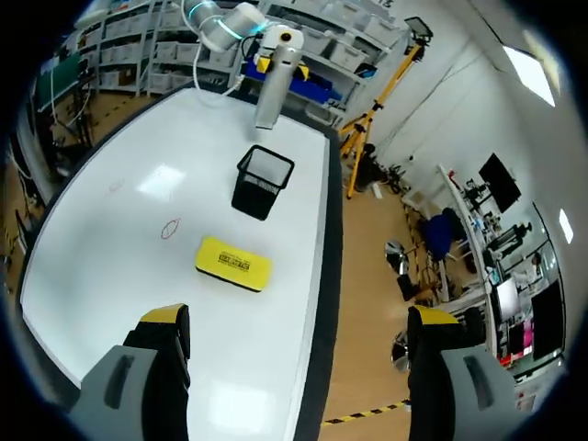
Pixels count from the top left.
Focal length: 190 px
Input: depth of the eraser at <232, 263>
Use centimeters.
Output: 26.2
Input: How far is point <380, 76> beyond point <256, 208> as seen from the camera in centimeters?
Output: 126.2
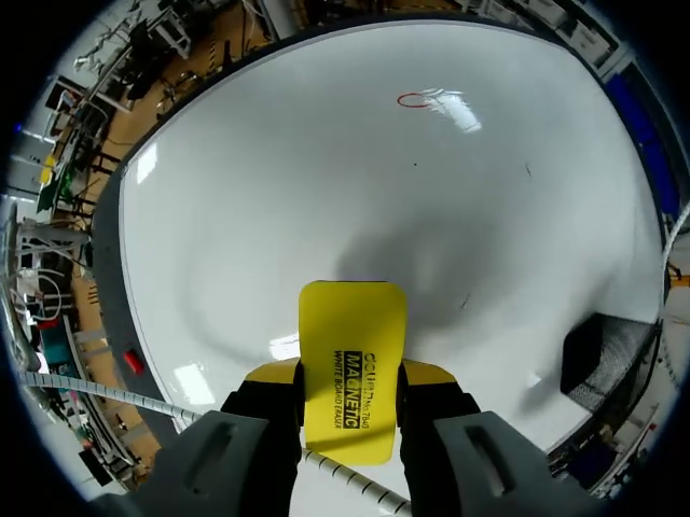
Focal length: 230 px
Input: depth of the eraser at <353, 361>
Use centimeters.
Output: 9.0
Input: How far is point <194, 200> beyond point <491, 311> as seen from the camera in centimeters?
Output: 2.8
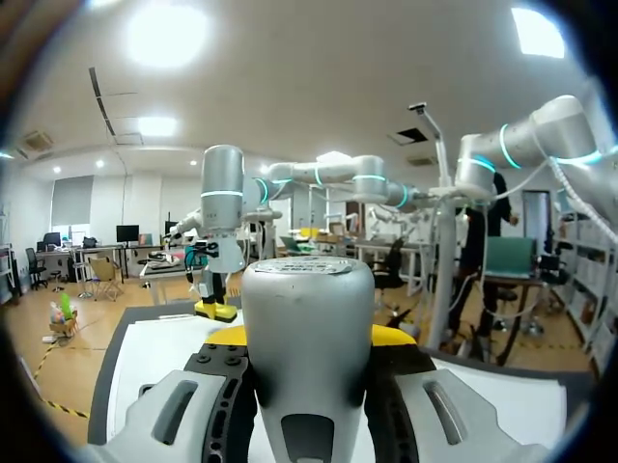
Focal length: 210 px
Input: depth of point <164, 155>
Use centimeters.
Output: 297.6
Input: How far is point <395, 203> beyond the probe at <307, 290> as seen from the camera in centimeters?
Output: 78.5
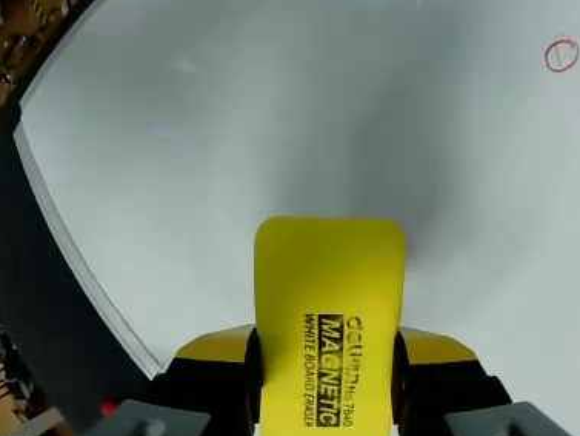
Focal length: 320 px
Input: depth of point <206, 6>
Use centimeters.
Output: 18.4
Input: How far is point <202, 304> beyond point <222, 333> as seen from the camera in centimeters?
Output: 8.7
